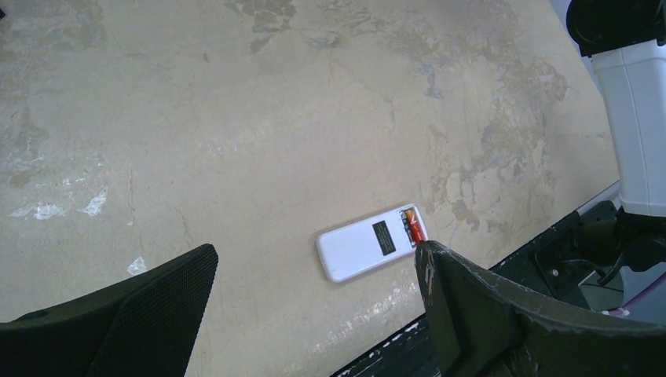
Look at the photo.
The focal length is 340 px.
L/R offset from the fingertips to the reddish-orange battery at (412,219) (centimeters; count left as positive): -9.7
approach-axis distance from the jaw tips to the reddish-orange battery at (412,219) (centimeters): 16.2
